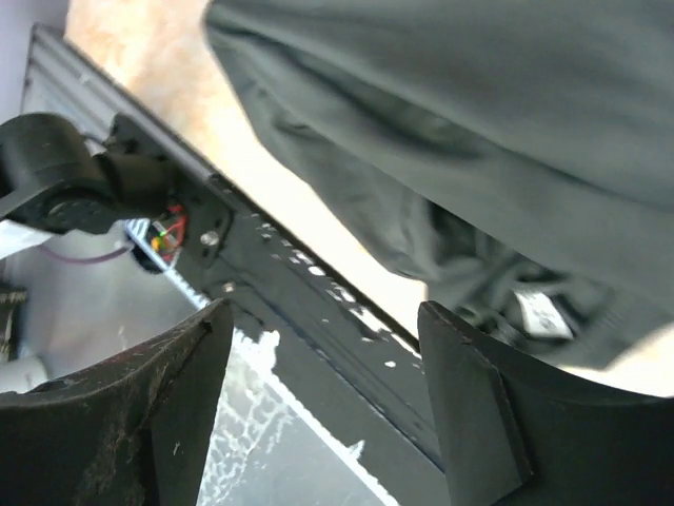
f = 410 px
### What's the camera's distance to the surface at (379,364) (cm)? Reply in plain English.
Roughly 32.6 cm.

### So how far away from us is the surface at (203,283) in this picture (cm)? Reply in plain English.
Roughly 41.4 cm.

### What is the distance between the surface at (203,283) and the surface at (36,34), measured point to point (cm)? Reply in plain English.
About 40.5 cm.

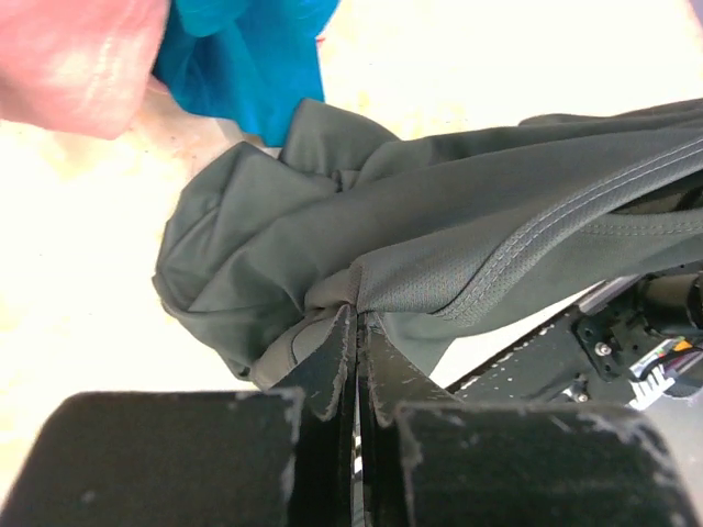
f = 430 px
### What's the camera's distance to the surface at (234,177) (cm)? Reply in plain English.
Roughly 34.0 cm.

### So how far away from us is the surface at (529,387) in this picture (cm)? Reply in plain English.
Roughly 41.9 cm.

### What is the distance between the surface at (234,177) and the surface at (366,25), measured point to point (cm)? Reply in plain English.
About 21.1 cm.

